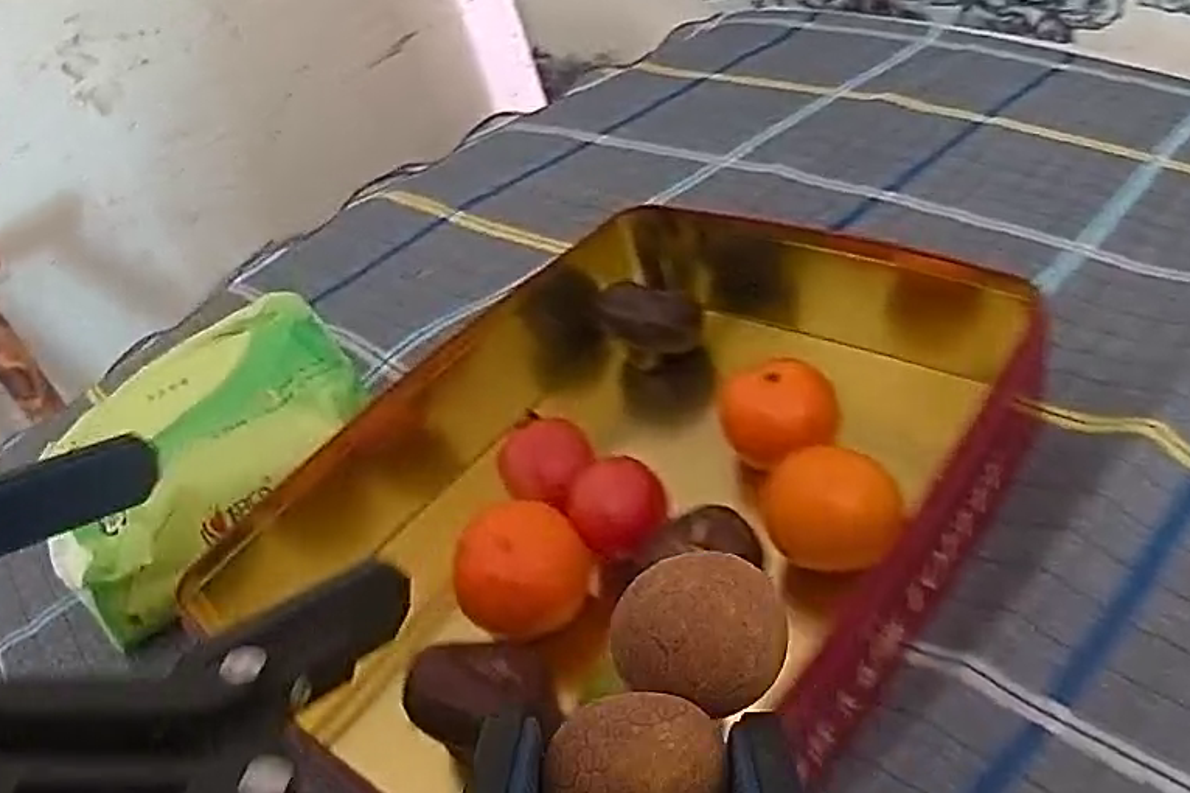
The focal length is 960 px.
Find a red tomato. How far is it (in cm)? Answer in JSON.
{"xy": [619, 504], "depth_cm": 28.4}
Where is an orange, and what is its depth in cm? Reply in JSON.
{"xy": [835, 510], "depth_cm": 26.0}
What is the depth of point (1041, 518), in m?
0.27
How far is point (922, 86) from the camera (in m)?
0.53
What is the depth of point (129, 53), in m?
0.84
